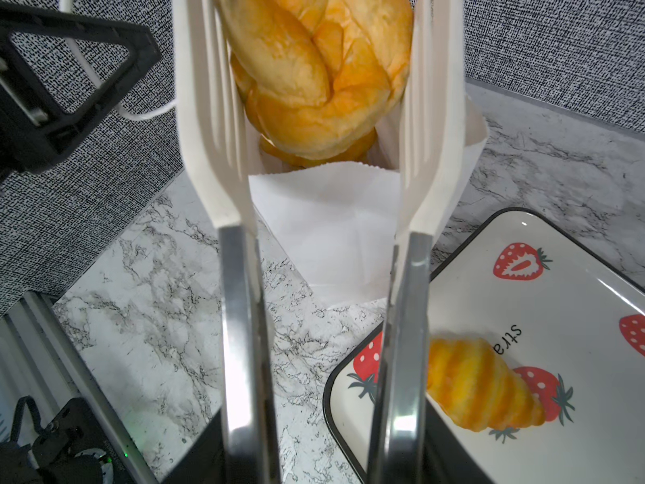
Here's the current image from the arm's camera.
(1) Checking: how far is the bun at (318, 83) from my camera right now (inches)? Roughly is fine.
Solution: Somewhere near 4 in.
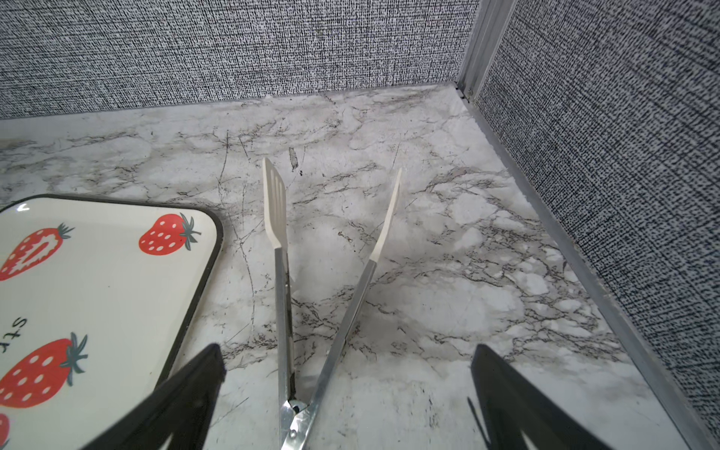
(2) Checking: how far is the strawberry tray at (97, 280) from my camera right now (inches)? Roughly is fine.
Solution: Somewhere near 10 in.
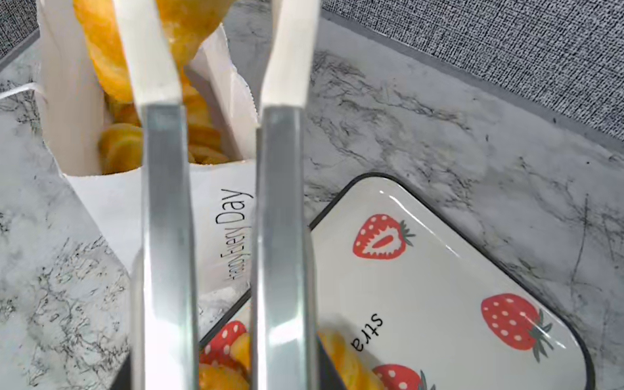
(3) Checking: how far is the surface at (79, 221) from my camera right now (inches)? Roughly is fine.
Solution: Somewhere near 19 in.
